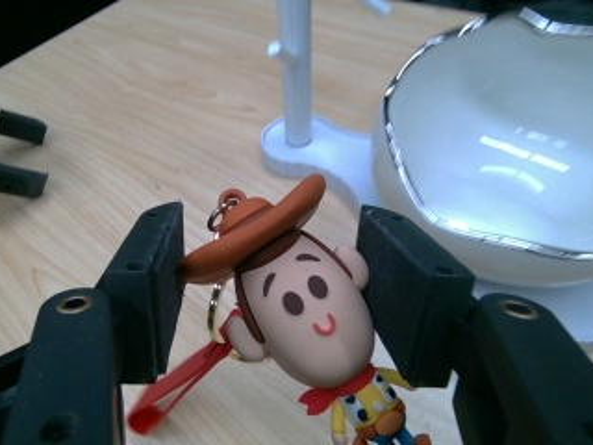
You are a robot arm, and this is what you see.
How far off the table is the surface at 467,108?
0.055 m.
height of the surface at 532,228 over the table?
0.026 m.
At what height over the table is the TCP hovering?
0.125 m.
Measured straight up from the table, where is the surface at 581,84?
0.077 m.
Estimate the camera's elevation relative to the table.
0.216 m.
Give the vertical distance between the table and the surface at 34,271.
0.000 m.
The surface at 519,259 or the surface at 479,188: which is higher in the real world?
The surface at 519,259.
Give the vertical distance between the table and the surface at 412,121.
0.066 m.
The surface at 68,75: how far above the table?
0.000 m.
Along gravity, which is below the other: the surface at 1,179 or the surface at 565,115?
The surface at 1,179.
